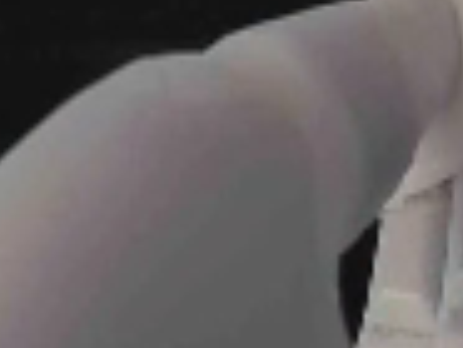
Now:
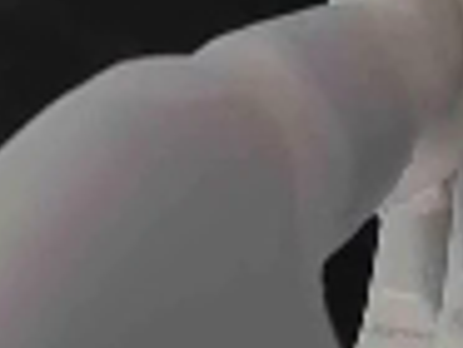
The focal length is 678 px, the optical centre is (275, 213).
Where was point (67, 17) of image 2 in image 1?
out of view
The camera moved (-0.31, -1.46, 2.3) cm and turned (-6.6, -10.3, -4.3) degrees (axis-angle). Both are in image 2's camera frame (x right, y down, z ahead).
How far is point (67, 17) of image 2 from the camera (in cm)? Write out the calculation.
In image 1: out of view, so can't triangulate
Estimated depth ≈ 100.0 cm
